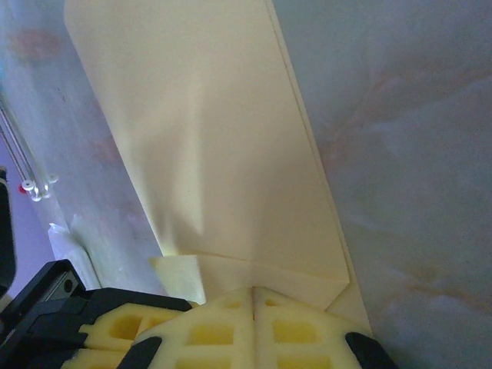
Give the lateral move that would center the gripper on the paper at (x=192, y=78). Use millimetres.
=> left 17 millimeters
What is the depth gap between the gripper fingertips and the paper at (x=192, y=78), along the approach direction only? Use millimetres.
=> about 15 millimeters
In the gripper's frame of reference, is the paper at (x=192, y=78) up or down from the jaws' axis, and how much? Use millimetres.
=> up 64 millimeters
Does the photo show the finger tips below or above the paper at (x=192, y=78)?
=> below
